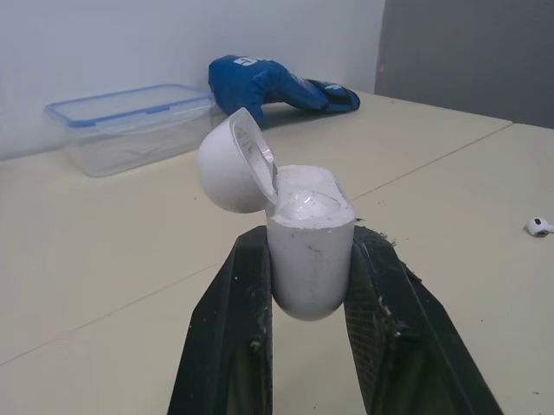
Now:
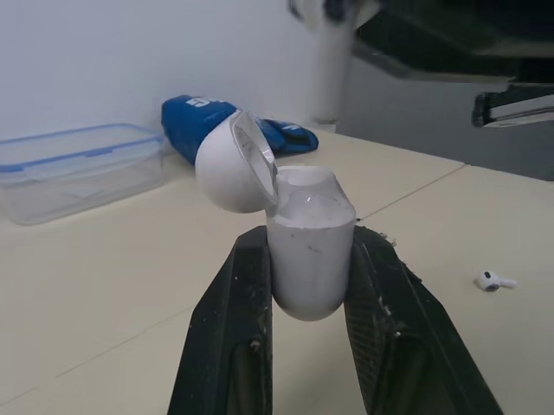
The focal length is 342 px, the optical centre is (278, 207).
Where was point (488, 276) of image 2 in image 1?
[538, 222]
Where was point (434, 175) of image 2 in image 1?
[480, 134]
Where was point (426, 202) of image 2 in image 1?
[472, 159]
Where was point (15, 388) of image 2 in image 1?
[121, 301]
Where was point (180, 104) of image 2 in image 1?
[227, 64]
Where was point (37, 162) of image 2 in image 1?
[106, 118]
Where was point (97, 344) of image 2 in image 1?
[180, 272]
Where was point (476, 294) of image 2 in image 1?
[525, 240]
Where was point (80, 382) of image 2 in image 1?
[172, 299]
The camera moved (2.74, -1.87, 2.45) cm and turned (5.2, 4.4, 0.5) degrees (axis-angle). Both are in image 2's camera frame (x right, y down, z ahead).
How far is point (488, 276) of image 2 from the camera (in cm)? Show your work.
Same point in image 1: (538, 222)
Lens distortion: small
Without the rotation = (538, 222) rotated by (-5.2, -4.4, -0.5) degrees = (501, 250)
Shift in y = 250 - 276 = -26 px
Pixels from centre = 250 - 207 = 43 px
Depth = (focal length * move down - pixels from centre * move ahead) / shift = (342 * (-1.87) - 43 * 2.45) / (-26) = (-639.54 - 105.35) / (-26) = -744.89 / (-26) = 28.6 cm
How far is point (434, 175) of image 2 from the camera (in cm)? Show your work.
Same point in image 1: (480, 134)
Lens distortion: small
Without the rotation = (480, 134) rotated by (-5.2, -4.4, -0.5) degrees = (443, 167)
Shift in x = 443 - 434 = 9 px, too small to triangulate
Estimated depth ~ 54.0 cm
